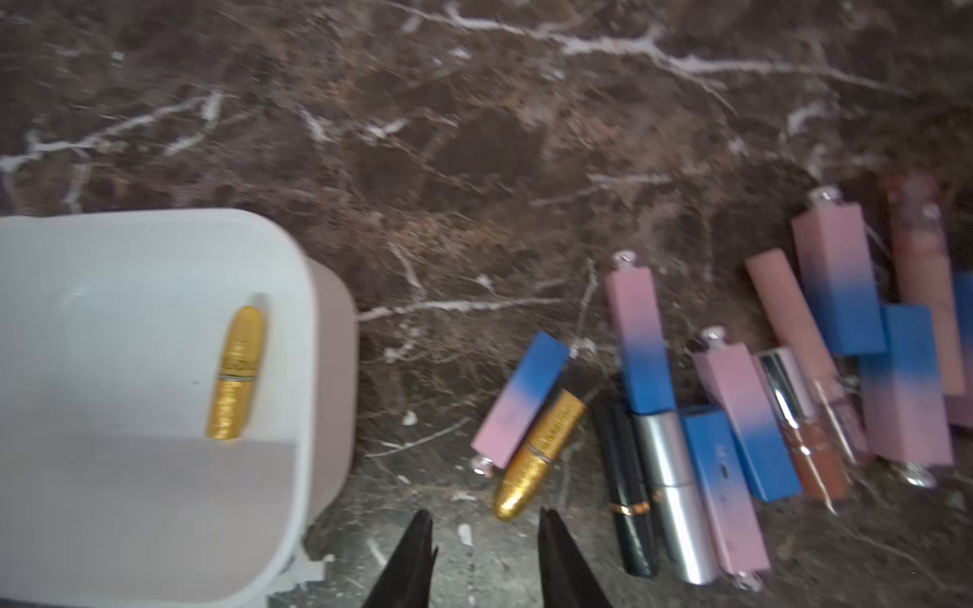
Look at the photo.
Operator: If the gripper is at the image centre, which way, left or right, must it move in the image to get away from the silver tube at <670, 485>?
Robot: left
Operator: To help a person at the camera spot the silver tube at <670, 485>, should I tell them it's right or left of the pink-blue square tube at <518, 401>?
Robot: right
